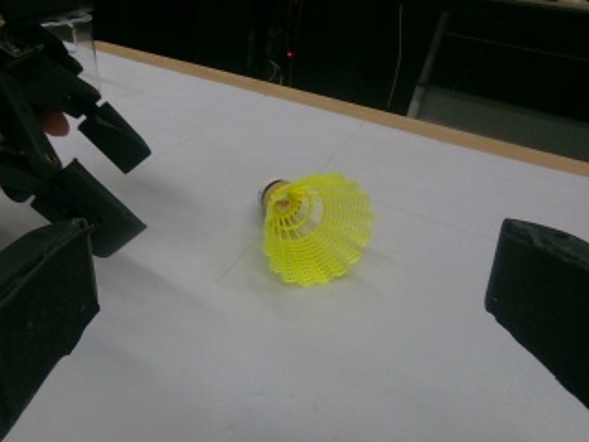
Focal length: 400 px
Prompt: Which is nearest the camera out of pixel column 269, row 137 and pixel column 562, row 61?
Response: pixel column 269, row 137

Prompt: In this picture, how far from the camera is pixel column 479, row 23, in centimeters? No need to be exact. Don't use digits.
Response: one hundred thirty-seven centimetres

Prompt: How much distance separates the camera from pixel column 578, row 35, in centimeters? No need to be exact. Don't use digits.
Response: one hundred twenty-nine centimetres

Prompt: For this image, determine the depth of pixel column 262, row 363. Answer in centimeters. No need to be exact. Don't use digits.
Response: eighteen centimetres

